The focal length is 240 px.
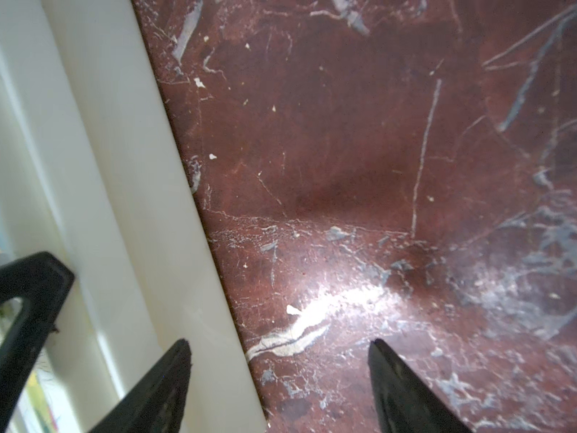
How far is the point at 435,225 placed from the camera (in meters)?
0.110

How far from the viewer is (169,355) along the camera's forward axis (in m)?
0.081

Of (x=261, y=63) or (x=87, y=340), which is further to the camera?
(x=261, y=63)

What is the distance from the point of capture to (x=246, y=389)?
0.162 m

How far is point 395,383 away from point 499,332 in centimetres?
6.6

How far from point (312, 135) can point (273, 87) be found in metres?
0.031

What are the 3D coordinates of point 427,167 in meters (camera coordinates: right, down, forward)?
(0.059, -0.019, 0.106)

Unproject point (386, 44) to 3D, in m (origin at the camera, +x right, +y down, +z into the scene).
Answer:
(0.040, -0.067, 0.102)

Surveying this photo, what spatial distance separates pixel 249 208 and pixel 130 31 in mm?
125

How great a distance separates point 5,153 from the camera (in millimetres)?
79

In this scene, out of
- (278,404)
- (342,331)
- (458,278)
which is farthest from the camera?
(278,404)

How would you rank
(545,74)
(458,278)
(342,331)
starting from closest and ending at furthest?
1. (545,74)
2. (458,278)
3. (342,331)

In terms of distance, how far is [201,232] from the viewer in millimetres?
156

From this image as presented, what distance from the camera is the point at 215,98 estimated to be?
0.140 metres

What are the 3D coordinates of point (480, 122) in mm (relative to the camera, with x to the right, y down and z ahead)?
(73, -34, 96)

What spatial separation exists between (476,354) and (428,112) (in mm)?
103

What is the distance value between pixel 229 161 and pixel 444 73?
110mm

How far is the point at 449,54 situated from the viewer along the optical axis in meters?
0.095

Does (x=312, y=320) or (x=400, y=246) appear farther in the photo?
(x=312, y=320)

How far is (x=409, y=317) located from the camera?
0.123 m

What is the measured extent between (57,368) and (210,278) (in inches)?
2.97

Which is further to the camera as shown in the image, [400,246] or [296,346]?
[296,346]

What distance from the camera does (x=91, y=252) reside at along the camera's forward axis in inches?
3.55
